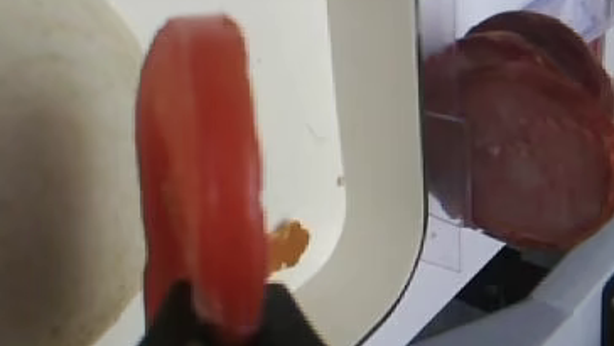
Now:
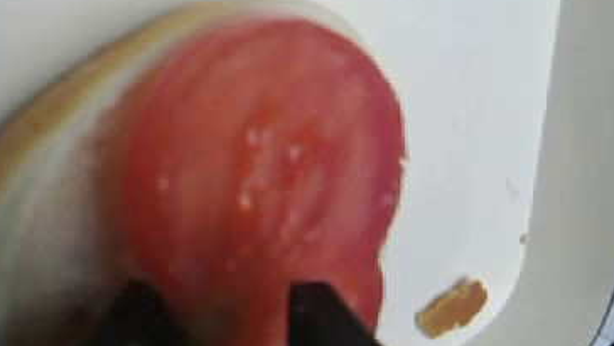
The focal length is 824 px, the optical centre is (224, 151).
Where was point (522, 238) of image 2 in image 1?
[338, 181]
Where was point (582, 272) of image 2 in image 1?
[395, 203]
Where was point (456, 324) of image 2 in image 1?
[283, 265]
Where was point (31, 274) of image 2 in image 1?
out of view
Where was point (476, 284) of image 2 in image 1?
[295, 225]
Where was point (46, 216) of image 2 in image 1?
out of view
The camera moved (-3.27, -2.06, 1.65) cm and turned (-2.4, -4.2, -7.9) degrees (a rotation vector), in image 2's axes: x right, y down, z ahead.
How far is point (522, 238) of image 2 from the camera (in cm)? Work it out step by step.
Same point in image 1: (338, 181)
Lens distortion: small
Without the rotation = (338, 181) rotated by (2.4, 4.2, 7.9) degrees = (397, 166)
Disparity in x = 397 - 522 = -125 px
Pixels from centre = 397 - 224 = 173 px
Depth = (focal length * move right - pixels from centre * move ahead) / disparity = (824 * (-3.27) - 173 * 1.65) / (-125) = (-2694.48 - 285.45) / (-125) = -2979.93 / (-125) = 23.8 cm
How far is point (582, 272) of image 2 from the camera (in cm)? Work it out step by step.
Same point in image 1: (395, 203)
Lens distortion: small
Without the rotation = (395, 203) rotated by (2.4, 4.2, 7.9) degrees = (452, 197)
Disparity in x = 452 - 582 = -130 px
Pixels from centre = 452 - 224 = 228 px
Depth = (focal length * move right - pixels from centre * move ahead) / disparity = (824 * (-3.27) - 228 * 1.65) / (-130) = (-2694.48 - 376.2) / (-130) = -3070.68 / (-130) = 23.6 cm
